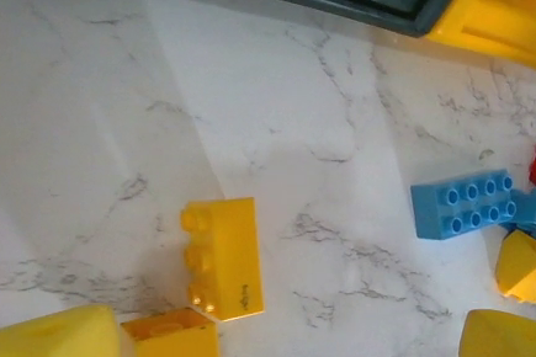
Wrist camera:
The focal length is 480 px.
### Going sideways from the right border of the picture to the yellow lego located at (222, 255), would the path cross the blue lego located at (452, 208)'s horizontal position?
yes

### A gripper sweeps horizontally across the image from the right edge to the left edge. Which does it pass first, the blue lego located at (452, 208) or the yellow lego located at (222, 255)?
the blue lego

